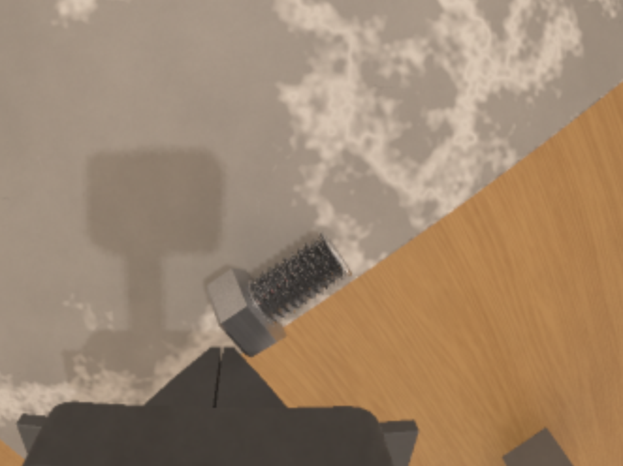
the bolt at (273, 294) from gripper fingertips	3.5 centimeters
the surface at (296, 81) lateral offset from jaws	Right 2.7 centimeters
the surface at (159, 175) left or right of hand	Left
